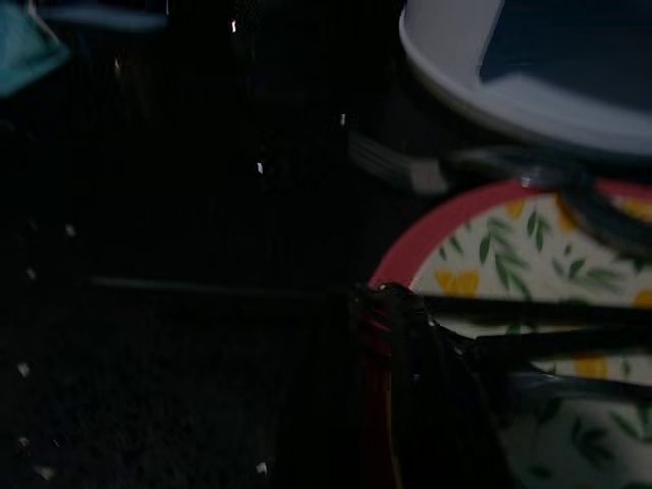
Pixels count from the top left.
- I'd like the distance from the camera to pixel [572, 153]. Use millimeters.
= 227
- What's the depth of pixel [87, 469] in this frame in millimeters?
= 125
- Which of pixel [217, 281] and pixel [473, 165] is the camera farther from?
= pixel [473, 165]
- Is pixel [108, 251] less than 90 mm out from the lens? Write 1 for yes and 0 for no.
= 0
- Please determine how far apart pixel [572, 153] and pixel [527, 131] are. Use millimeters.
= 26
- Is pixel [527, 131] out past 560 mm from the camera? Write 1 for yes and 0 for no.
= 0
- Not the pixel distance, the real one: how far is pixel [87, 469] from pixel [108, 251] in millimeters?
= 87
